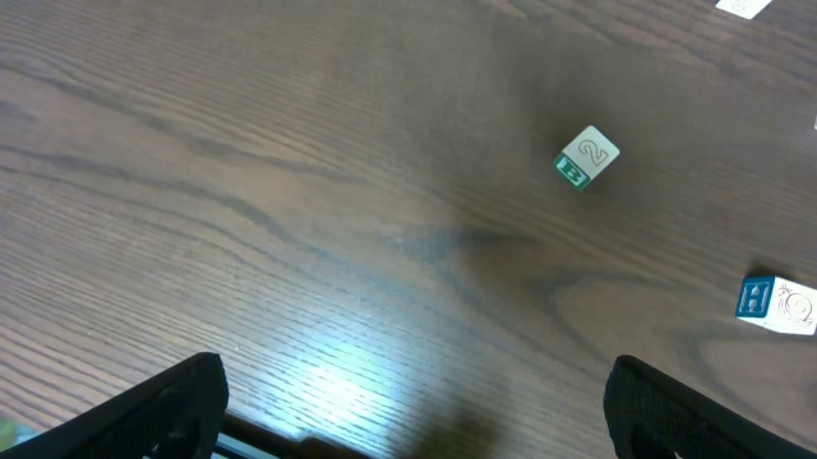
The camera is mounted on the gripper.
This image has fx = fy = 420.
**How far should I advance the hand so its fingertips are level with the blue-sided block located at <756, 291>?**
Approx. 169 millimetres.

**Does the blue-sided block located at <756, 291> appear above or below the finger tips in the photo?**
Above.

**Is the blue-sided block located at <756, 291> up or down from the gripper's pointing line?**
Down.

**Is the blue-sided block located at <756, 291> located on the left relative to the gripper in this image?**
No.

